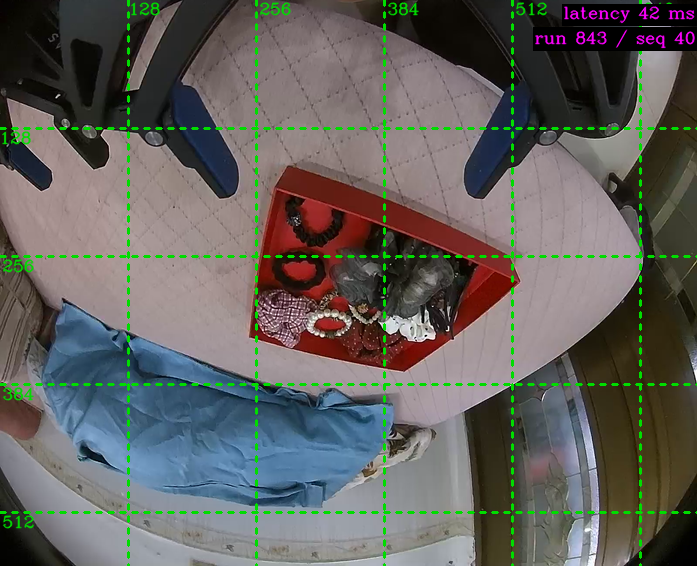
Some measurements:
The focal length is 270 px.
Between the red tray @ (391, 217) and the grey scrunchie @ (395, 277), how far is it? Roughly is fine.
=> 2in
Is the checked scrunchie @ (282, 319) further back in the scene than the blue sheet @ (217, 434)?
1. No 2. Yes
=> 1
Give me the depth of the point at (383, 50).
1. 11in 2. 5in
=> 2
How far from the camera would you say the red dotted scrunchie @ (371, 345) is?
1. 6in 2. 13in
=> 2
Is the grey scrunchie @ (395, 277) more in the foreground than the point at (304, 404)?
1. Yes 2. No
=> 1
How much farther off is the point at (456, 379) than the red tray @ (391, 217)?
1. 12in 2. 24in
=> 1
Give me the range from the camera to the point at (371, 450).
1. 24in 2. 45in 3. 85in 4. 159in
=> 1
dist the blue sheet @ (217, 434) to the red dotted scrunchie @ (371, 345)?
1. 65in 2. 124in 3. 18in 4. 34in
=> 3
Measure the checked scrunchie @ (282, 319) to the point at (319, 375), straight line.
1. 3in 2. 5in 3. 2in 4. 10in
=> 4
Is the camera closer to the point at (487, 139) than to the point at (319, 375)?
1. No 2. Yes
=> 2
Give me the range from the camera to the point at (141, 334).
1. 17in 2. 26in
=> 1
